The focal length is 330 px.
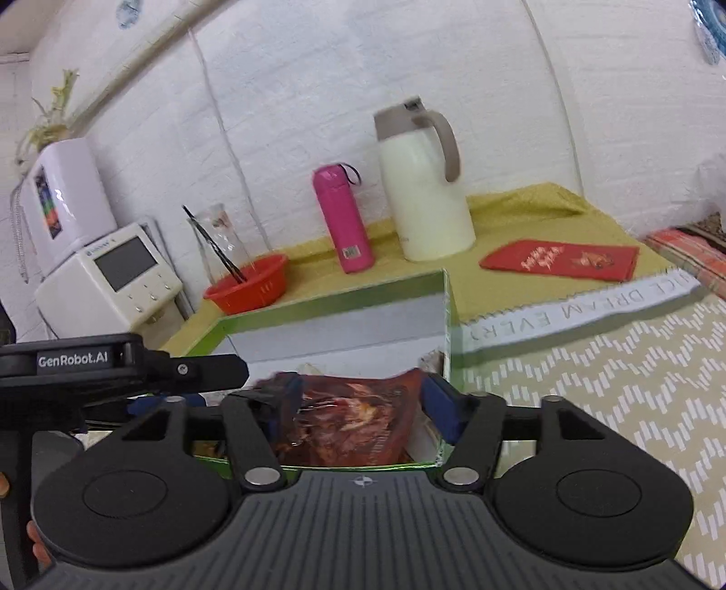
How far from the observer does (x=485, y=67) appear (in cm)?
49.3

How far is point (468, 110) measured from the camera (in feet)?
1.76

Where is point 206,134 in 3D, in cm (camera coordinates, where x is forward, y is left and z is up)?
(63.2, 35.1, 35.6)

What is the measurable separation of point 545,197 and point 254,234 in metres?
0.61

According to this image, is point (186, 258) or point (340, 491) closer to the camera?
point (340, 491)

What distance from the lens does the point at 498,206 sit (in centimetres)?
58.1

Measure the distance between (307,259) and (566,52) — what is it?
69.4cm

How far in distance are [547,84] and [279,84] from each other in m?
0.53

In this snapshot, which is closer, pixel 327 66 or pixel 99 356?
pixel 99 356

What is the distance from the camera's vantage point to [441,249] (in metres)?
0.54

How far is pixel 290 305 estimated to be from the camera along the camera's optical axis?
0.36m

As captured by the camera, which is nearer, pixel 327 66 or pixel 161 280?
pixel 327 66

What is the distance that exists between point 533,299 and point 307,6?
66.5 centimetres

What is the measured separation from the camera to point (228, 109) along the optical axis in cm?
60.2

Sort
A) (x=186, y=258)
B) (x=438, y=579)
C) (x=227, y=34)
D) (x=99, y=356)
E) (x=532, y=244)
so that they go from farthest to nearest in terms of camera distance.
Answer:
1. (x=186, y=258)
2. (x=227, y=34)
3. (x=532, y=244)
4. (x=99, y=356)
5. (x=438, y=579)

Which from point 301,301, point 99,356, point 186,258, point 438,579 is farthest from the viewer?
point 186,258

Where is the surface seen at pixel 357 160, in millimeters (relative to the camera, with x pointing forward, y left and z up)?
(616, 14, 258)

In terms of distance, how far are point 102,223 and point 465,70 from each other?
2.862 feet

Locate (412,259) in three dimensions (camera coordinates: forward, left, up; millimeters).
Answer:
(573, -81, 61)

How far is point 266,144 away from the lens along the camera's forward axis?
2.059 ft

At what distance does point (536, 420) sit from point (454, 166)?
44.4 cm

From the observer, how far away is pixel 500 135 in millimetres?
547

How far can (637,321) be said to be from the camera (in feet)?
0.76
